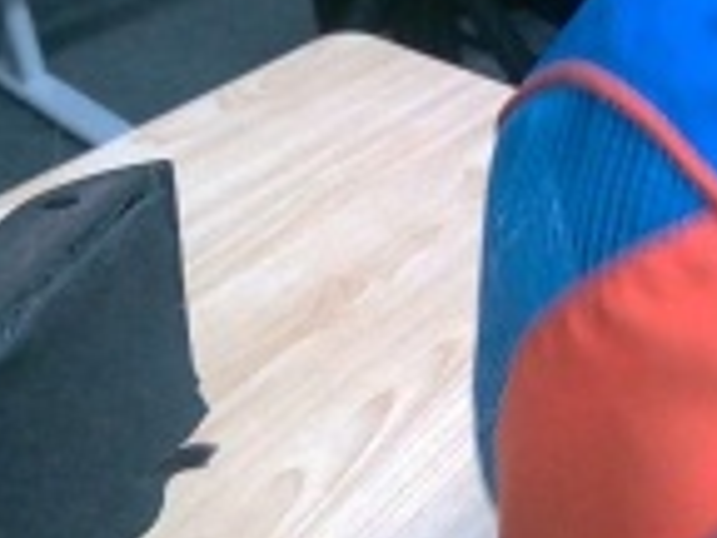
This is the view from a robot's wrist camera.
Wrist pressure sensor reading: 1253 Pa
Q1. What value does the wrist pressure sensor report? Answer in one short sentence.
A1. The wrist pressure sensor reads 1253 Pa.

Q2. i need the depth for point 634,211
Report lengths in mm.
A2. roughly 130 millimetres

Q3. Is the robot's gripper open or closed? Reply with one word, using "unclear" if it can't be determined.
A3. Unclear

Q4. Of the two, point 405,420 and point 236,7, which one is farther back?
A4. point 236,7

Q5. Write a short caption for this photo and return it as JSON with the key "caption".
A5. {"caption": "A dark grey object and a blue and orange-red item by a pale wood-grain tabletop"}

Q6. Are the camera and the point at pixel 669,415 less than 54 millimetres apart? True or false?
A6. false

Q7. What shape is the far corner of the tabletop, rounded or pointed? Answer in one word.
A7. Rounded

